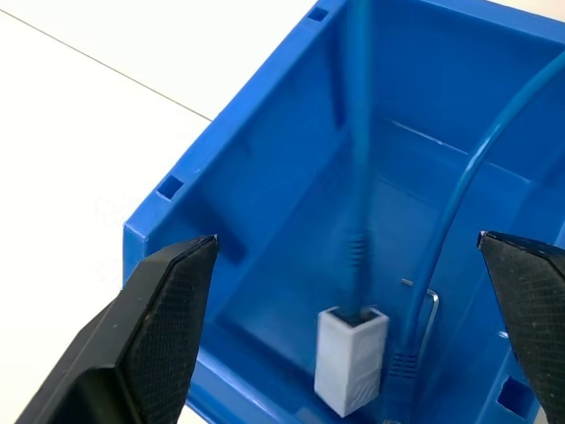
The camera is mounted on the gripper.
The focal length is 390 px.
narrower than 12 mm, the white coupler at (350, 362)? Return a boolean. false
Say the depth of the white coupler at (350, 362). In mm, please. 147 mm
